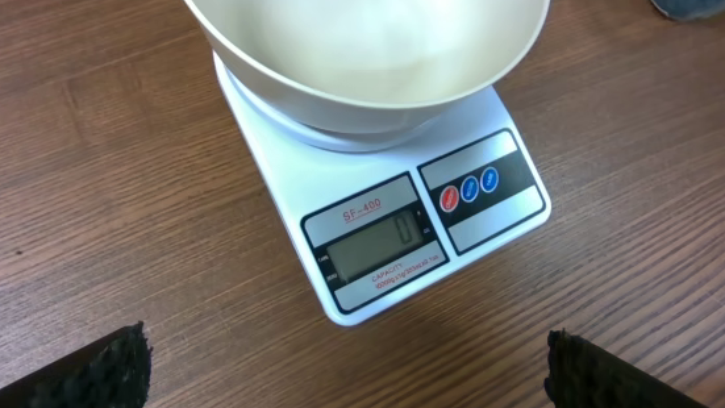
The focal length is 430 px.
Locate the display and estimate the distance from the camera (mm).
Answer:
(382, 244), 230 mm

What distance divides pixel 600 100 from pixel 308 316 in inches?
10.08

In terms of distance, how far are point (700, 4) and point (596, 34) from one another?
84 mm

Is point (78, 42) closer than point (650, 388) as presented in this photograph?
No

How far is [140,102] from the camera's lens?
0.244 meters

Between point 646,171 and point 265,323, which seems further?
point 646,171

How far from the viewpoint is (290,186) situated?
22.4 centimetres

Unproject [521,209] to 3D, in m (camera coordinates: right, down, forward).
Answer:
(0.094, 0.004, 0.254)

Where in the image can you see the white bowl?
(332, 90)

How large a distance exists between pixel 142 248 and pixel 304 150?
0.100 m

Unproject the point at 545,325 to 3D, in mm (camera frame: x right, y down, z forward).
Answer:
(111, 74, 258)

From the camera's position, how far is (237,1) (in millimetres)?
217

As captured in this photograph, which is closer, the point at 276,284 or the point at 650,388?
the point at 650,388

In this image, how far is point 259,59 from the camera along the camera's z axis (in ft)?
0.718

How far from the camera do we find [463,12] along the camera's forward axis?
0.238 meters

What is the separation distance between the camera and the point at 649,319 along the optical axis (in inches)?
10.77

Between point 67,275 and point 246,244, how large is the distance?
0.296 feet

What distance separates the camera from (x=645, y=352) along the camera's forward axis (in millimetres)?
267

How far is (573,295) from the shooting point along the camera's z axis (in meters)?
0.267
